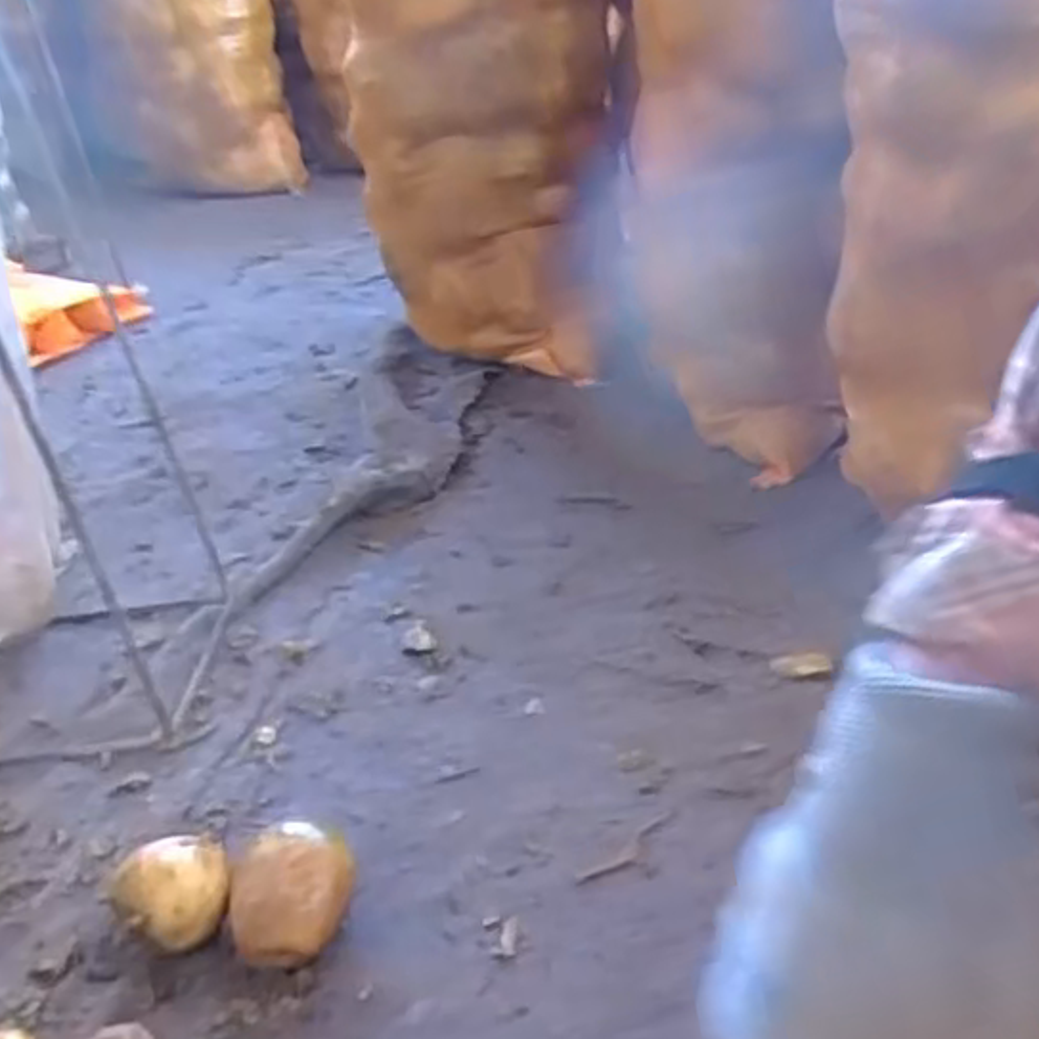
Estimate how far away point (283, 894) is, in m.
0.65
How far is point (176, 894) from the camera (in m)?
0.66
